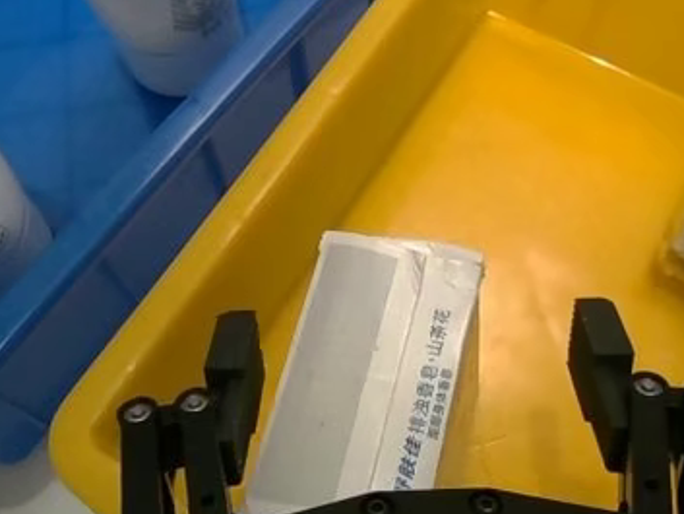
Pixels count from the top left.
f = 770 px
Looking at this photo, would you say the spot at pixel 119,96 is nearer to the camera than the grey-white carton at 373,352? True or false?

false

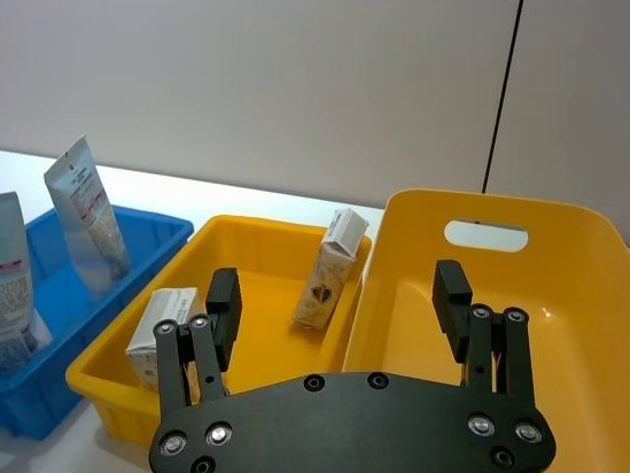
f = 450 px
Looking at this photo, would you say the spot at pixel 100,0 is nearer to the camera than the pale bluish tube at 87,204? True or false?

false

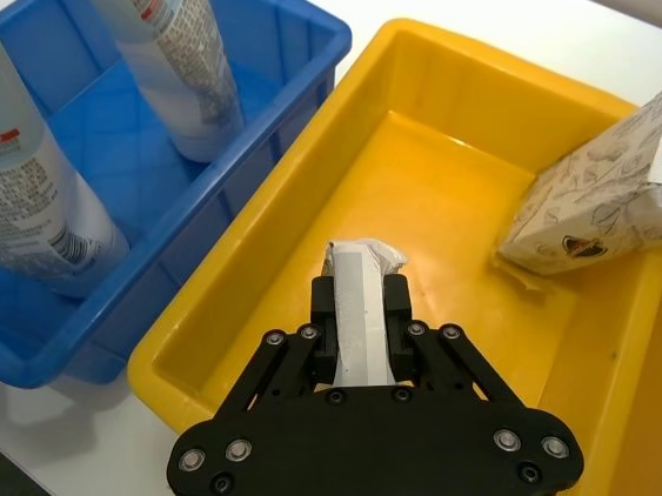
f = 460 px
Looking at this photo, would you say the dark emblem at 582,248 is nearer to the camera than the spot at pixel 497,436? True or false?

false

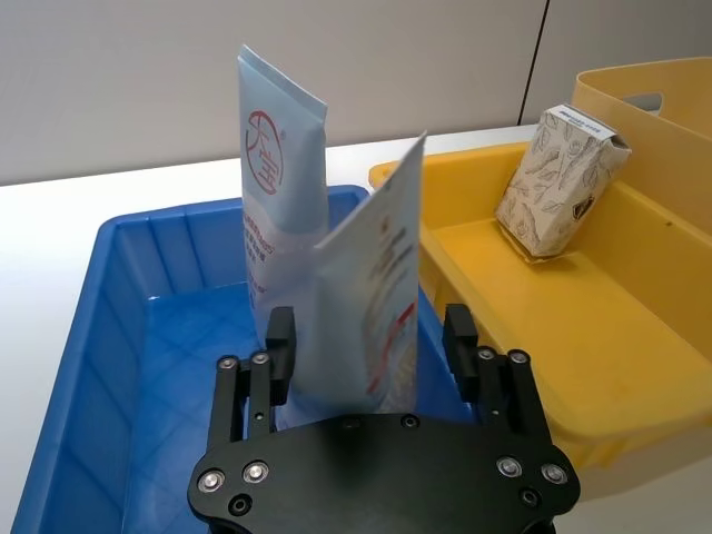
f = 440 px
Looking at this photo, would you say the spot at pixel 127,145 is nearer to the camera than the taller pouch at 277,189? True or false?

false

